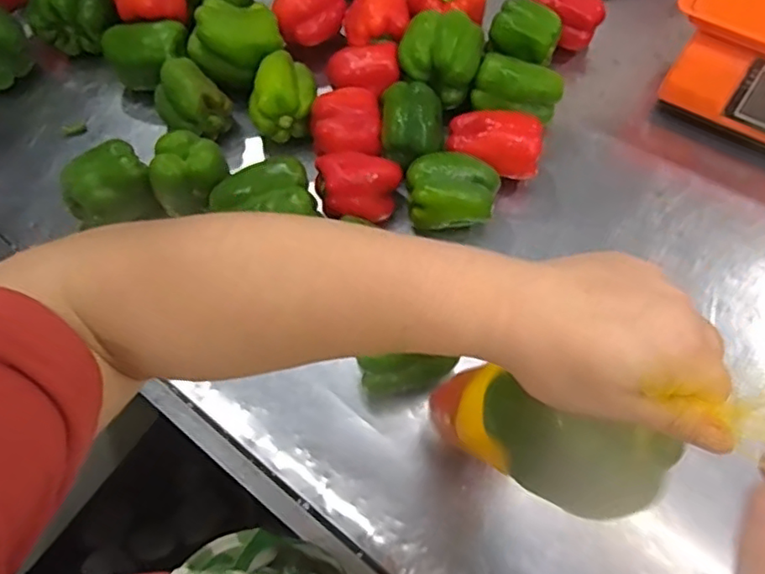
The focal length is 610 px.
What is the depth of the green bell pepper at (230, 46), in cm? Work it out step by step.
Edges: (186, 46), (285, 46)
True size ≈ 12.1 cm
Apparent size = 285 - 186 = 99 px
Distance from the camera = focal length * true size / apparent size = 610 * 12.1 / 99 = 74.6 cm
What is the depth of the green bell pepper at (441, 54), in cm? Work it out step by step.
Edges: (449, 11), (449, 111)
True size ≈ 11.8 cm
Apparent size = 111 - 11 = 100 px
Distance from the camera = focal length * true size / apparent size = 610 * 11.8 / 100 = 72.0 cm
